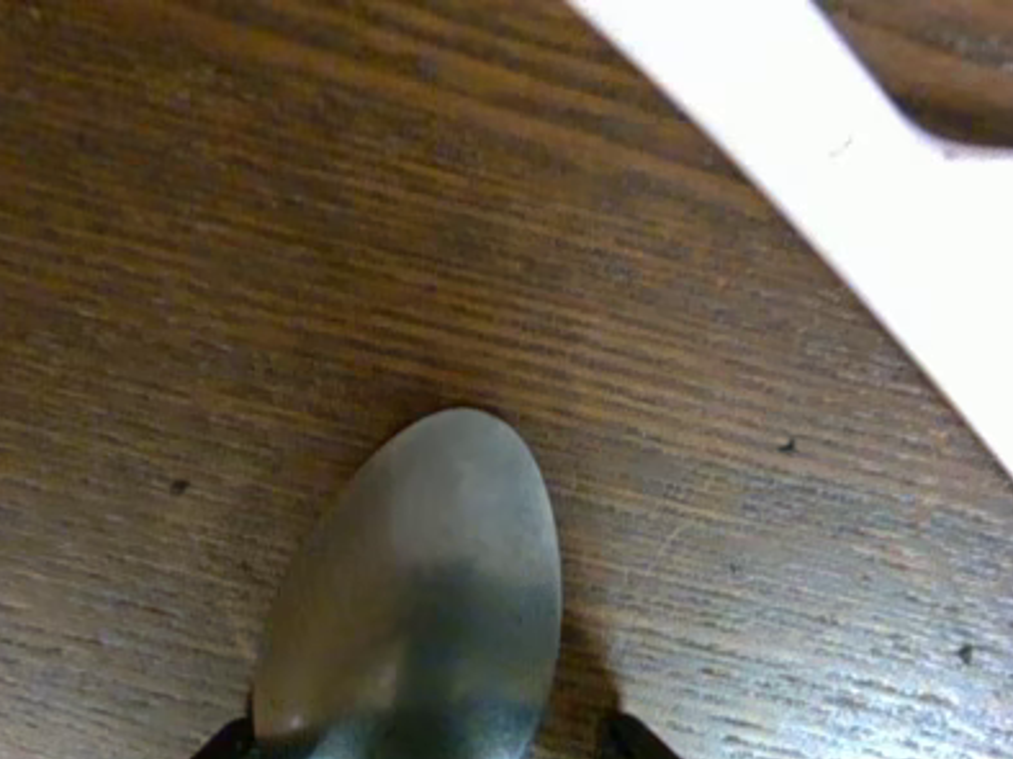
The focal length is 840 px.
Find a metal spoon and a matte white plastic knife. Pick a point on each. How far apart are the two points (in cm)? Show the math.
Metal spoon: pixel (417, 613), depth ≈ 7.8 cm
Matte white plastic knife: pixel (993, 248), depth ≈ 7.7 cm
Offset in the image plane ≈ 6.4 cm
Depth offset = 7.8 − 7.7 = 0.1 cm
Total distance = √(offset in the image plane² + depth offset²) = √(6.4² + 0.1²) = 6.4 cm
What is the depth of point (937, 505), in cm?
8.7
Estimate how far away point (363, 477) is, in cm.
8.2
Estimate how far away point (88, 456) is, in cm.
8.6
